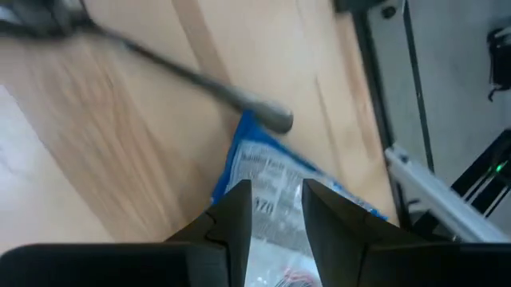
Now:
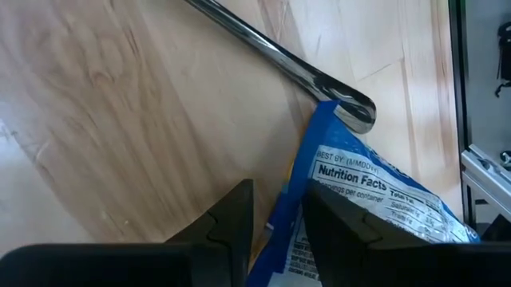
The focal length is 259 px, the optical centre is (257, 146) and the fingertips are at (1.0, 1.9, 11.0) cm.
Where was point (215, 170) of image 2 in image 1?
[167, 162]
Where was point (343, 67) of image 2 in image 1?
[261, 83]
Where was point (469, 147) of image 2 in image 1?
[393, 149]
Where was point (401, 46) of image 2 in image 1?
[314, 68]
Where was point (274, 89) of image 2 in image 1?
[209, 108]
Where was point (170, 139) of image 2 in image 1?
[135, 140]
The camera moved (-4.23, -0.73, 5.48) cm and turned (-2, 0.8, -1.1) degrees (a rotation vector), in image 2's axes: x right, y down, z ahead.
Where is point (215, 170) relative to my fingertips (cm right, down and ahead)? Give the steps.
Match in image 1: (167, 162)
Lens distortion: small
With the camera's turn undone = (167, 162) rotated by (2, -0.8, 1.1) degrees = (163, 151)
Disparity in x = 163 - 215 = -52 px
Pixels from centre = 163 - 257 = -94 px
Depth = (focal length × move right - pixels from centre × move ahead) / disparity = (259 × (-4.23) - (-94) × 5.48) / (-52) = (-1095.57 - (-515.12)) / (-52) = -580.45 / (-52) = 11.2 cm
Right of the camera = (x - centre x) × depth / focal length = (215 - 257) × 11.2 / 259 = -1.8 cm
Down from the camera = (y - centre y) × depth / focal length = (170 - 146) × 11.2 / 259 = 1.0 cm
Offset = (right, down, depth) - fingertips = (-1.8, 1.0, 11.2) - (1.0, 1.9, 11.0) = (-2.8, -0.9, 0.2) cm
Between the fingers? maybe
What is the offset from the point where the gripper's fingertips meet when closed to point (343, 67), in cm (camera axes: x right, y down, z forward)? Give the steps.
Match in image 1: (261, 83)
Lens distortion: small
With the camera's turn undone = (261, 83) rotated by (2, -0.8, 1.1) degrees = (259, 73)
Disparity in x = 259 - 343 = -84 px
Pixels from centre = 259 - 257 = 2 px
Depth = (focal length × move right - pixels from centre × move ahead) / disparity = (259 × (-4.23) - 2 × 5.48) / (-84) = (-1095.57 - 10.96) / (-84) = -1106.53 / (-84) = 13.2 cm
Right of the camera = (x - centre x) × depth / focal length = (343 - 257) × 13.2 / 259 = 4.4 cm
Down from the camera = (y - centre y) × depth / focal length = (67 - 146) × 13.2 / 259 = -4.0 cm
Offset = (right, down, depth) - fingertips = (4.4, -4.0, 13.2) - (1.0, 1.9, 11.0) = (3.4, -5.9, 2.2) cm
Between the fingers? no
